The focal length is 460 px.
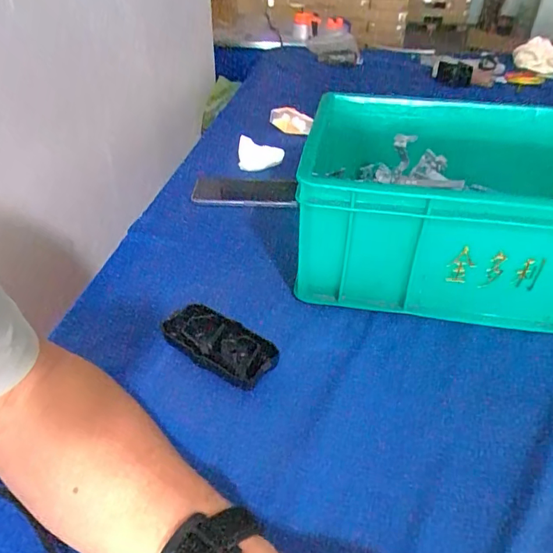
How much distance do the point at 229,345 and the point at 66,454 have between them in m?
0.168

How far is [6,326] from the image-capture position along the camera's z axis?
0.958 feet

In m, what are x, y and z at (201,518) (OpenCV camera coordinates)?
(-0.041, 0.132, 0.250)

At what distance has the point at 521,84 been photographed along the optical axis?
4.330 ft

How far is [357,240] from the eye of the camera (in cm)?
45.2

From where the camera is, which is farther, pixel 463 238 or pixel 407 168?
pixel 407 168

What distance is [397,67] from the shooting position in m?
1.410

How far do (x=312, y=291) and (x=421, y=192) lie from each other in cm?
16.2

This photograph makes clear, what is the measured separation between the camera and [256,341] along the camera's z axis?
0.413m

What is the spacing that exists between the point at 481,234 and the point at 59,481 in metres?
0.385

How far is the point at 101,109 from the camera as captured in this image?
3.774 feet

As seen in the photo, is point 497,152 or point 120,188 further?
point 120,188

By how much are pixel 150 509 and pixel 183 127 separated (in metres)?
1.512

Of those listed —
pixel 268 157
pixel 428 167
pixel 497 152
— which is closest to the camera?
pixel 428 167

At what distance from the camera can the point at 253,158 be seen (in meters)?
0.825

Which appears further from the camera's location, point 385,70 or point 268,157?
point 385,70

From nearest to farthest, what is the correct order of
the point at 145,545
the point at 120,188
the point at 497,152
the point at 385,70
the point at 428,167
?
the point at 145,545, the point at 428,167, the point at 497,152, the point at 120,188, the point at 385,70

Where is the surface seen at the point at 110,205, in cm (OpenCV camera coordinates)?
(-40.6, -17.4, 112.2)

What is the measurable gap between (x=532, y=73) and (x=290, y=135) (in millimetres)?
872

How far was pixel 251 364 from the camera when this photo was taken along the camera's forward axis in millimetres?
410

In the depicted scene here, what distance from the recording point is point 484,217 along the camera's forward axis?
407 mm

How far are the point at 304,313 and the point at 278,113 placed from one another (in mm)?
529

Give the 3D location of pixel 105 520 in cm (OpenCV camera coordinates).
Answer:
(-9.7, 13.9, 26.2)
